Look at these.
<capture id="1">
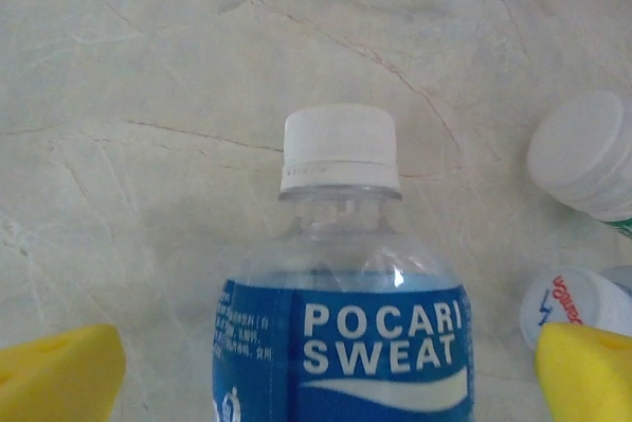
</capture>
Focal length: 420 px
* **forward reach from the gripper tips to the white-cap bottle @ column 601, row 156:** 0.05 metres
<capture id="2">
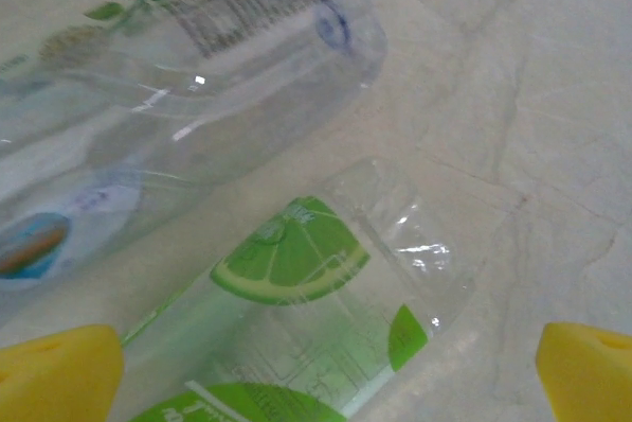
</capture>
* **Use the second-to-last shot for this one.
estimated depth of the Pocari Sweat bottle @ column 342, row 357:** 0.08 metres
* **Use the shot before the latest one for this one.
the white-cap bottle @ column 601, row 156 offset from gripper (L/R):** right by 0.09 metres
